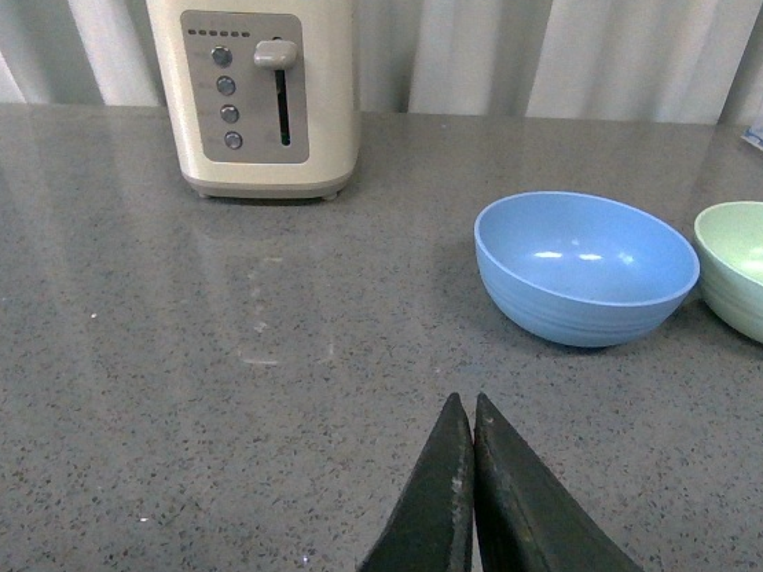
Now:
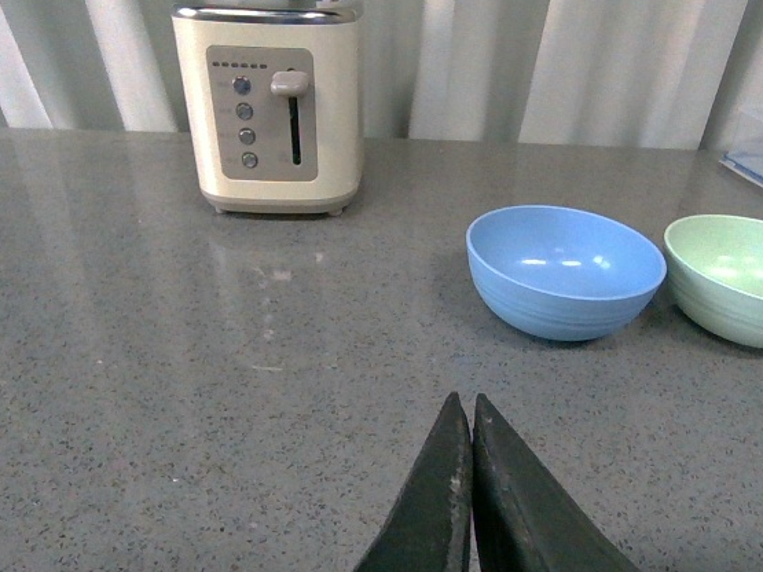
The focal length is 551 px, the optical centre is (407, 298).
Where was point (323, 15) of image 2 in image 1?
out of view
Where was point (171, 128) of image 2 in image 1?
[152, 102]
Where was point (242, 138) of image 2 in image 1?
[224, 115]
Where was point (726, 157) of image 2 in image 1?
[749, 132]
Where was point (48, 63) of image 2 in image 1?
[17, 31]
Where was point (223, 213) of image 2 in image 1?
[206, 198]
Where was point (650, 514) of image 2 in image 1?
[688, 559]
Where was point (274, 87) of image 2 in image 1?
[257, 58]
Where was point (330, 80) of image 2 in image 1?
[321, 50]
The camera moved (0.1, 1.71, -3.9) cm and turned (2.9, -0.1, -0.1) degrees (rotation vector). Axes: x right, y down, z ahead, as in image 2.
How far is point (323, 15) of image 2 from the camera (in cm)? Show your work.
Match in image 1: out of view, so can't triangulate
Depth by eye ≈ 42.2 cm
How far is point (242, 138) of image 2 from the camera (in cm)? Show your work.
Match in image 1: (224, 115)
Lens distortion: small
Without the rotation = (224, 115) rotated by (-2.9, 0.1, 0.1) degrees = (228, 145)
Shift in x = 228 − 242 = -14 px
Pixels from centre = 228 − 407 = -179 px
Depth = (focal length × move right − pixels from centre × move ahead) ÷ shift = (551 × 0.1 − (-179) × (-3.9)) ÷ (-14) = (55.1 − 698.1) ÷ (-14) = -643 ÷ (-14) = 45.9 cm
